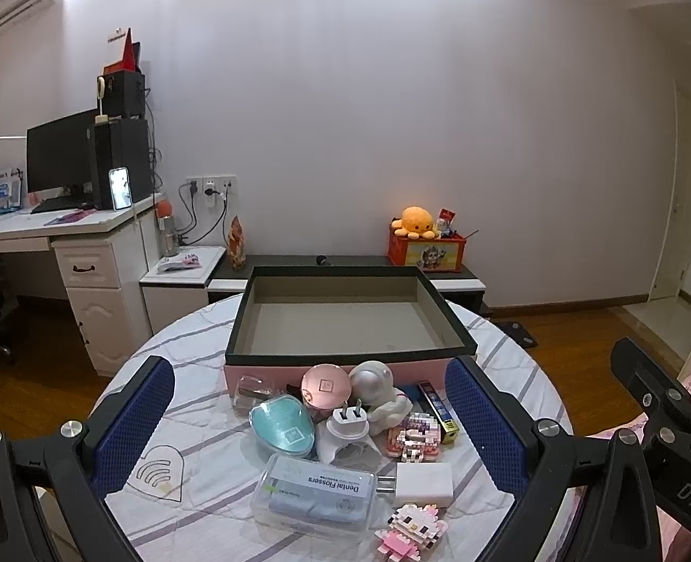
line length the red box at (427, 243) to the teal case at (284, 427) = 126.1 centimeters
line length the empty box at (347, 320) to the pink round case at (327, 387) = 21.1 centimeters
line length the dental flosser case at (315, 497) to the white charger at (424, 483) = 9.2 centimeters
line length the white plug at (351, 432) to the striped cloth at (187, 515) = 15.8 centimeters
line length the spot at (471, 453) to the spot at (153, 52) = 178.3 centimeters
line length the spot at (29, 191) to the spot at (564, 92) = 307.1 centimeters
